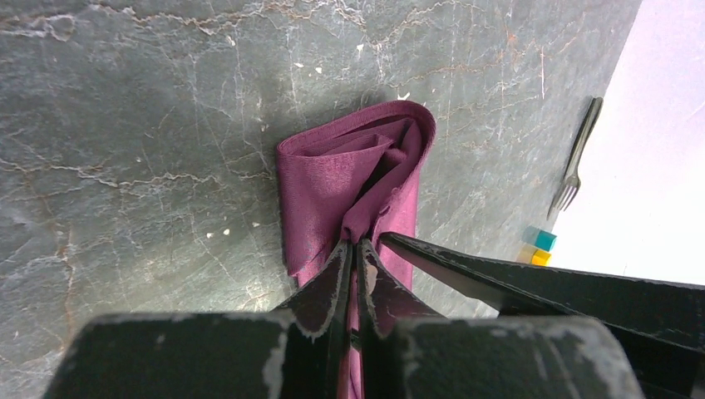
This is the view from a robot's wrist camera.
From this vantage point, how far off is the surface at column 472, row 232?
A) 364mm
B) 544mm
A
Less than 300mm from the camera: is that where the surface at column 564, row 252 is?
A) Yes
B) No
B
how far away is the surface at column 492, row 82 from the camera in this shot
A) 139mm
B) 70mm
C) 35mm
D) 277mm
D
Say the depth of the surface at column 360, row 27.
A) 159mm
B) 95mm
A
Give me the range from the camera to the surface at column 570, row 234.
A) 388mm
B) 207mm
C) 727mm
C
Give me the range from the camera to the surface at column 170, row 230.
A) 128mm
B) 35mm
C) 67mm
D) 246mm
A
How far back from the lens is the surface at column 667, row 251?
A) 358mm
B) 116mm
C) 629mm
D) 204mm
C
